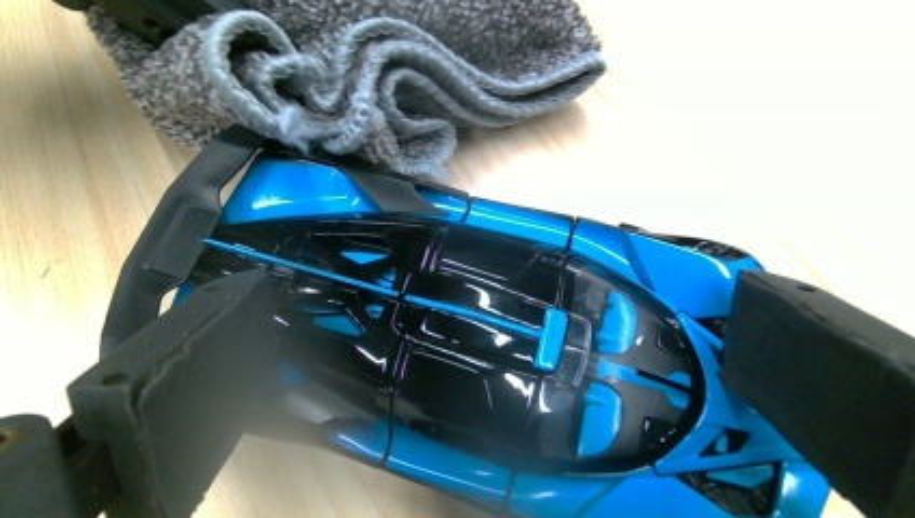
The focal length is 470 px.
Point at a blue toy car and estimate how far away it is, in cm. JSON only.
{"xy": [499, 329], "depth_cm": 7.9}
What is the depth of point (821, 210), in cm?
13.0
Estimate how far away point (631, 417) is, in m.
0.090
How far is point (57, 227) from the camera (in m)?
0.142
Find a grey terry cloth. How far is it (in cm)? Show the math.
Location: (350, 76)
Edges: (128, 87), (588, 87)
Apparent size = 588 - 128 = 460 px
True size ≈ 11.8 cm
Depth = focal length × true size / apparent size = 470 × 11.8 / 460 = 12.1 cm
